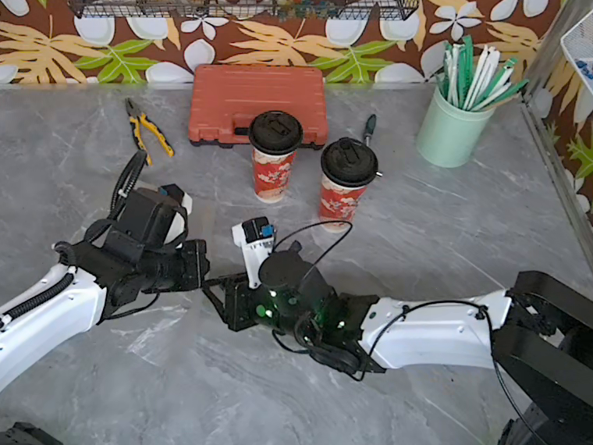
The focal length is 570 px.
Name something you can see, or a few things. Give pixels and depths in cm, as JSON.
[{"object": "white green straws bundle", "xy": [472, 76], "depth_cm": 102.3}]
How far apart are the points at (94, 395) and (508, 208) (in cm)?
77.7
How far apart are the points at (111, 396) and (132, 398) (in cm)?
3.0
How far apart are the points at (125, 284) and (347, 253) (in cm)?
49.1
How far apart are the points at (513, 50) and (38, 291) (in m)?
1.070
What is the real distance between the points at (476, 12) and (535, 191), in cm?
36.4
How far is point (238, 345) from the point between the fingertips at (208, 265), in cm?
13.5
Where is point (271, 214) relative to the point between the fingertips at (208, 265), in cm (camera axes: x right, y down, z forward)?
10.9, -5.7, 17.3
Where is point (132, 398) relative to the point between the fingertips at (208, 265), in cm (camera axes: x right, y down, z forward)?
-11.1, 18.8, -3.1
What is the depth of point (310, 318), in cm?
66.9
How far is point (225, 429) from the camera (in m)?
0.809
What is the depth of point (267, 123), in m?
0.932
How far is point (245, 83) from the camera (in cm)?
118.6
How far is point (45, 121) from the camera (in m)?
1.173
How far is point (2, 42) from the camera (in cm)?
118.2
